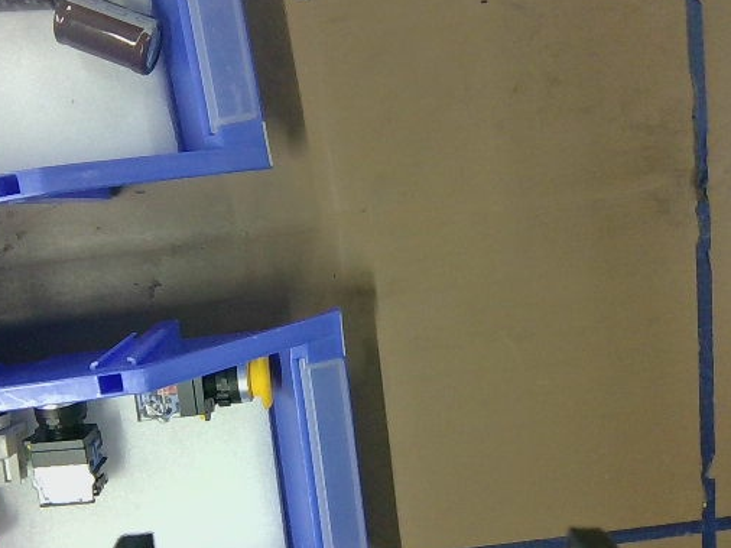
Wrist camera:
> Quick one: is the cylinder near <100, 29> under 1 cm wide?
no
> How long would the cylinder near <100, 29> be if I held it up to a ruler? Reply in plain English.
Somewhere around 5.9 cm.
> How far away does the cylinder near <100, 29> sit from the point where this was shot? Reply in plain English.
Somewhere near 36.4 cm.
